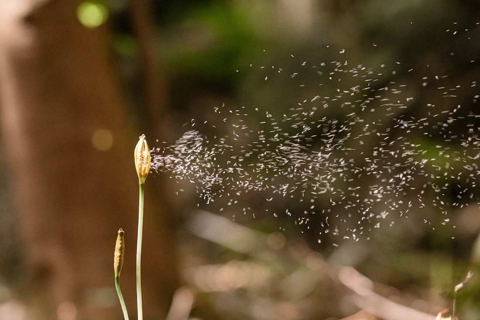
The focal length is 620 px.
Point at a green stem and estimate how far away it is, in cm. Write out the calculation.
Pixel: (121, 299)
Edges: (115, 276), (126, 319)
Span in the image = sqrt((126 - 115)^2 + (319 - 276)^2) = 44 px
Physical span ≈ 1.2 cm
Depth = focal length * physical span / span in the image = 620 * 1.2 / 44 = 16.9 cm
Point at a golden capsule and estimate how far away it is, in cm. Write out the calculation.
Pixel: (119, 253)
Edges: (117, 277), (121, 228)
Span in the image = sqrt((121 - 117)^2 + (277 - 228)^2) = 49 px
Physical span ≈ 1.4 cm
Depth = focal length * physical span / span in the image = 620 * 1.4 / 49 = 17.7 cm
